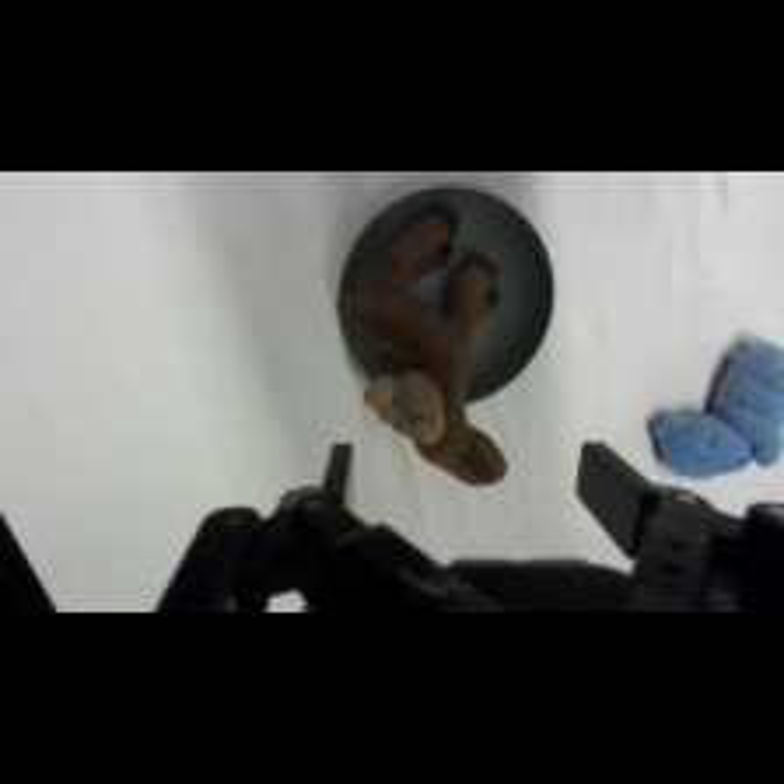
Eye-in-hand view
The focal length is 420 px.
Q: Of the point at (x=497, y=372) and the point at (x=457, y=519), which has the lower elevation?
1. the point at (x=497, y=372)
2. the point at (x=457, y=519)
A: 2
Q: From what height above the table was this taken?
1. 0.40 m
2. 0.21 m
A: 1
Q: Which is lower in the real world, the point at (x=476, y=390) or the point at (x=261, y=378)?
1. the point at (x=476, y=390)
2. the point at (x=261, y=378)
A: 2
